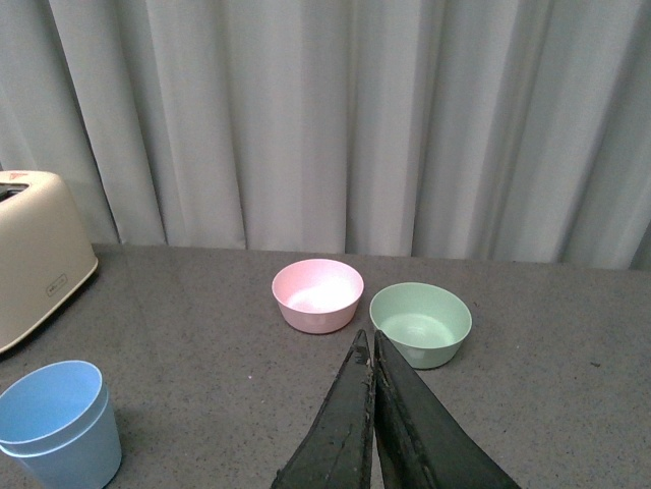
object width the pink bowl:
11.5 centimeters.
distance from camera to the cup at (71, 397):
35.3 centimeters.
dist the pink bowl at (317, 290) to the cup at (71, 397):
32.7 centimeters.
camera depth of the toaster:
52.7 centimeters.
